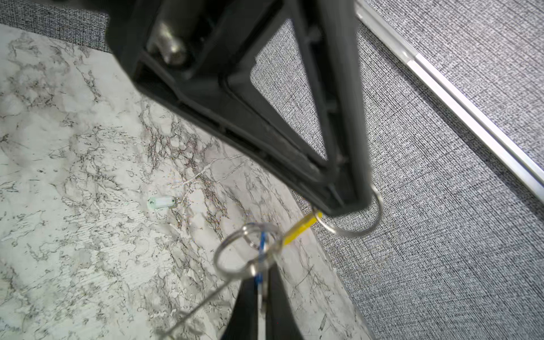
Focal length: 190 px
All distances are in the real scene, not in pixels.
Euclidean point column 141, row 299–point column 83, row 146 - 0.278 metres
lens-to-point column 139, row 318 distance - 0.277 metres
nearer of point column 141, row 299 and point column 263, row 134 - point column 263, row 134
